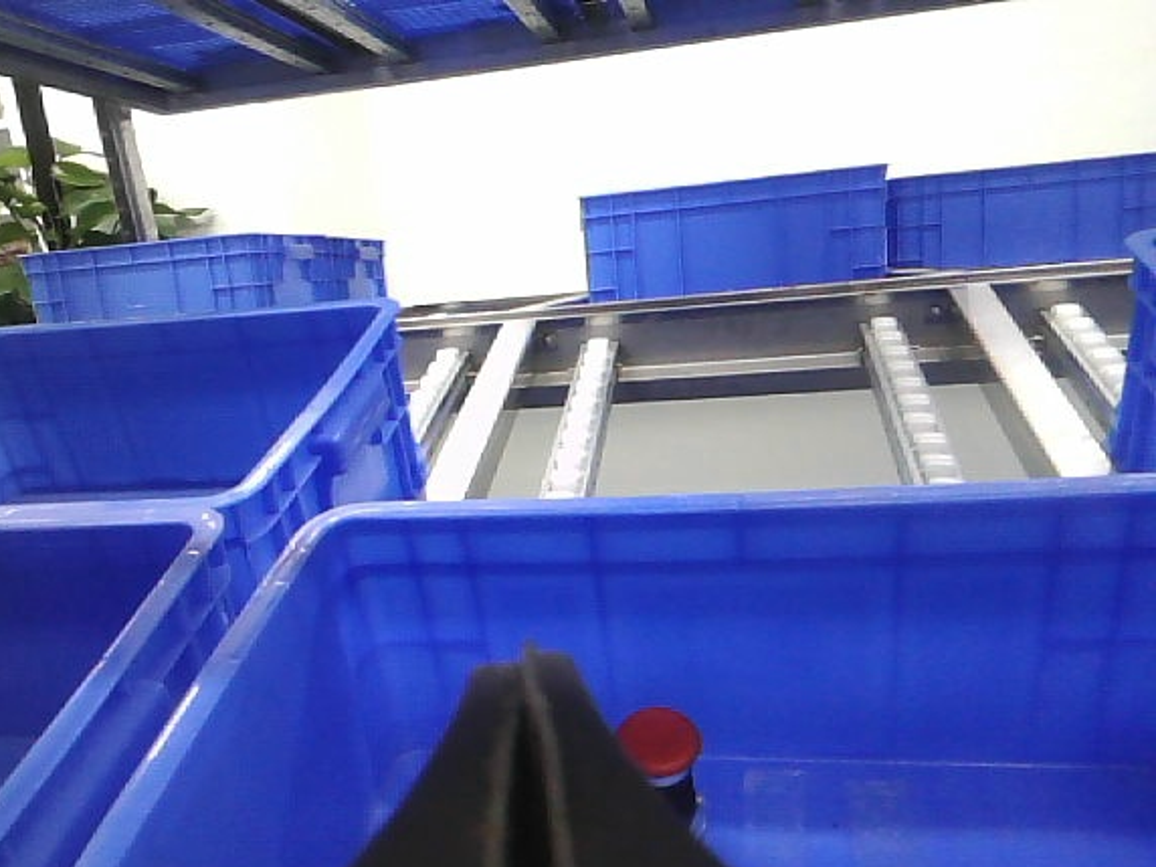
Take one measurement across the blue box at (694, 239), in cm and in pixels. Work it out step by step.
True size ≈ 42.5 cm
Edges: (586, 251), (883, 220)
Size in pixels = sqrt((883 - 586)^2 + (251 - 220)^2) = 299 px
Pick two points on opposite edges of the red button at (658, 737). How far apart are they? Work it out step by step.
True size ≈ 3.5 cm
Edges: (635, 713), (687, 766)
Size in pixels = sqrt((687 - 635)^2 + (766 - 713)^2) = 74 px
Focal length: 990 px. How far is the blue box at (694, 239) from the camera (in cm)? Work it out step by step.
Distance from the camera = focal length * true size / size in pixels = 990 * 42.5 / 299 = 140.7 cm
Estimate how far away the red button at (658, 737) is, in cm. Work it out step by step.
Distance from the camera = focal length * true size / size in pixels = 990 * 3.5 / 74 = 46.8 cm
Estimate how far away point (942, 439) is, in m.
0.814
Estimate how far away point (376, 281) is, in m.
2.069
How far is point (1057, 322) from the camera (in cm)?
98.2
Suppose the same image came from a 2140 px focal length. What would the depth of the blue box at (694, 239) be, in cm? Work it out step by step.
Distance from the camera = focal length * true size / size in pixels = 2140 * 42.5 / 299 = 304.2 cm
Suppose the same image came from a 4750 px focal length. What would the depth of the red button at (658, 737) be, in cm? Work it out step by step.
Distance from the camera = focal length * true size / size in pixels = 4750 * 3.5 / 74 = 224.7 cm
